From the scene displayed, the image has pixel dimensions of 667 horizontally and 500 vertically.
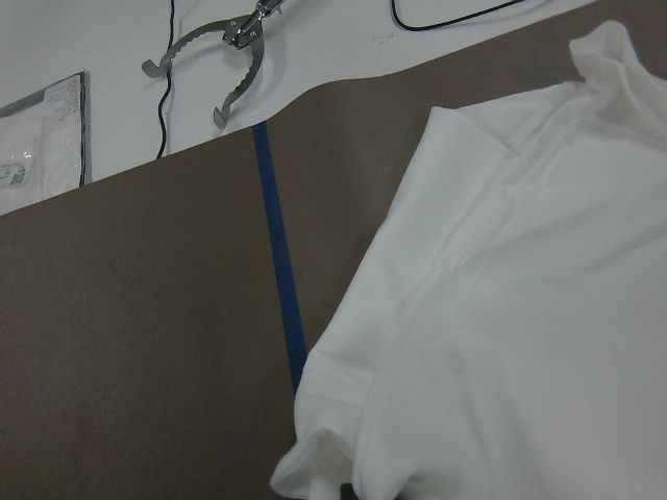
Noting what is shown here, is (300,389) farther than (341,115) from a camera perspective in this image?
No

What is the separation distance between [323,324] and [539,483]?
0.400ft

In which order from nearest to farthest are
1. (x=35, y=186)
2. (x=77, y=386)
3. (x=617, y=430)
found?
(x=617, y=430), (x=77, y=386), (x=35, y=186)

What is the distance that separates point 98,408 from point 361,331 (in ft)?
0.51

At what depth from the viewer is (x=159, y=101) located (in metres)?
0.55

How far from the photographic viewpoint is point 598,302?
22.7 centimetres

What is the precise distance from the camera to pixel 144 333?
0.939 feet

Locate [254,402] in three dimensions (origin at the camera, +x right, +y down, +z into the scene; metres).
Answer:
(-0.040, 0.076, 0.247)

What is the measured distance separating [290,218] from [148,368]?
11.9 cm

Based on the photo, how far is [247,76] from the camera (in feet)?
1.60

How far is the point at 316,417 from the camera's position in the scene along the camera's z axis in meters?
0.22

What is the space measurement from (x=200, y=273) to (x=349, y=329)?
4.27 inches

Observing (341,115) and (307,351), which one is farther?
(341,115)

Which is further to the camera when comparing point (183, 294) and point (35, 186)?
point (35, 186)

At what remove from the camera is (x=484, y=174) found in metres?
0.27

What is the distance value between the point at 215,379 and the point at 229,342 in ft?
0.07

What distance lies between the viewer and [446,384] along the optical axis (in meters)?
0.23

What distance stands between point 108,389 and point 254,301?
95mm

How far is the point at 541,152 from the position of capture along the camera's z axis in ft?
0.89

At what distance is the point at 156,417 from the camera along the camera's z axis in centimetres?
25.7

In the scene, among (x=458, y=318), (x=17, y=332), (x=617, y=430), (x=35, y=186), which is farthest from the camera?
(x=35, y=186)

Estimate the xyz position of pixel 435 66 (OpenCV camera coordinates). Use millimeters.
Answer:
(70, -129, 334)

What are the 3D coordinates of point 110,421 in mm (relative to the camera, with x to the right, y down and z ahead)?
(-121, 92, 263)
